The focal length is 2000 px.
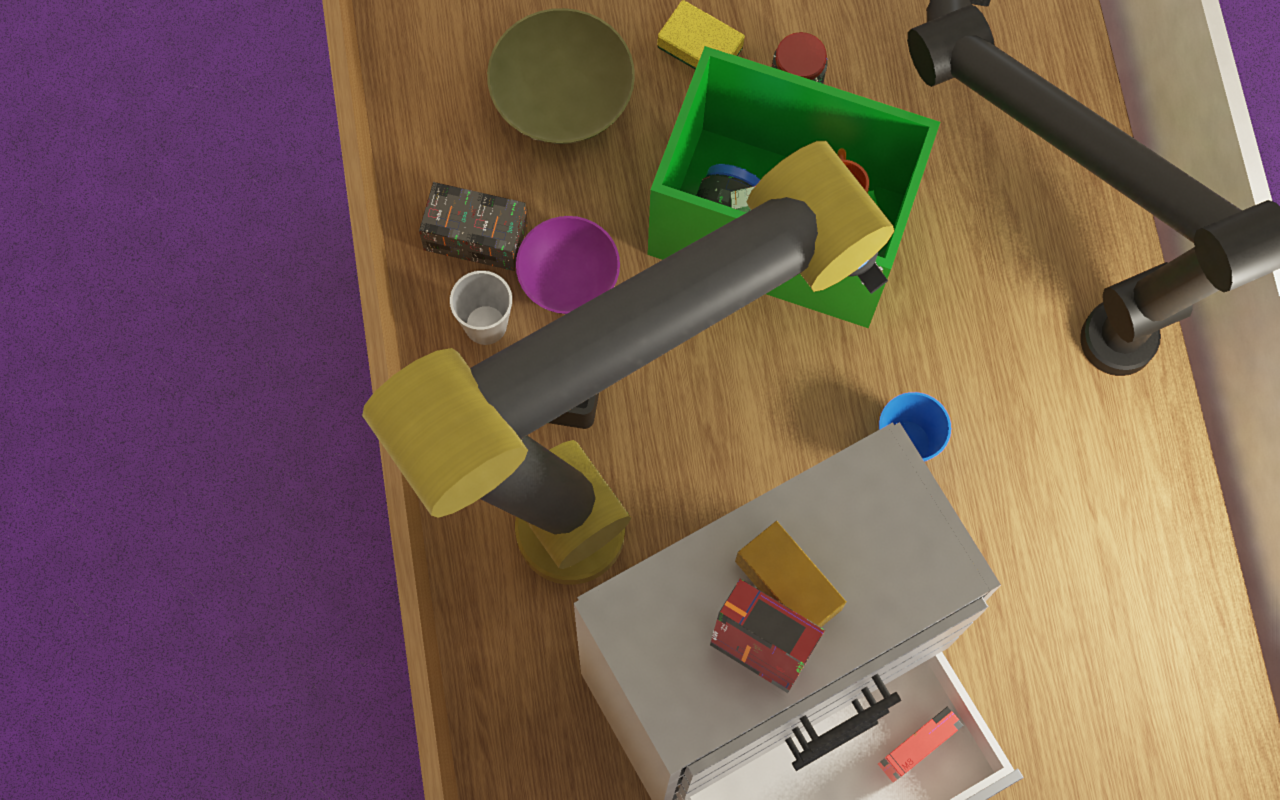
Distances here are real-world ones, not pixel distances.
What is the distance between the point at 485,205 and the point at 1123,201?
83.3 centimetres

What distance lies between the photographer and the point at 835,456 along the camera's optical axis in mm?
2038

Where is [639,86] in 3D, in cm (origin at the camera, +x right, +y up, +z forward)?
(-0.1, 41.6, 265.7)

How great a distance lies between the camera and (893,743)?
2312mm

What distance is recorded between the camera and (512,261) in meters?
2.55

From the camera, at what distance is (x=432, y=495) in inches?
68.69

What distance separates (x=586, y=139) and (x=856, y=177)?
369mm

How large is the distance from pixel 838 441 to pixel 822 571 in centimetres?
53.7

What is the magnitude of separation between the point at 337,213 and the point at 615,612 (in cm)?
173.6

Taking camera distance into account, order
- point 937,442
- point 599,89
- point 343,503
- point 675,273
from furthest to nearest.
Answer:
point 343,503 → point 599,89 → point 937,442 → point 675,273

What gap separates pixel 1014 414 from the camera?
2536 millimetres

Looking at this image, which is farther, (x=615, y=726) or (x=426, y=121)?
(x=426, y=121)

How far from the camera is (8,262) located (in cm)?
352.3

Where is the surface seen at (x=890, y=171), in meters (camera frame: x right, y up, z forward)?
(0.320, 0.292, 2.561)

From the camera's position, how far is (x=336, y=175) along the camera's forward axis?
3578 millimetres

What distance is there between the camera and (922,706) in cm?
232.4

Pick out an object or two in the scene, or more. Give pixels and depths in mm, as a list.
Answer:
- bowl (567, 263): 2581 mm
- cup (482, 306): 2563 mm

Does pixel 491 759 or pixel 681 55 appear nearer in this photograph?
pixel 491 759
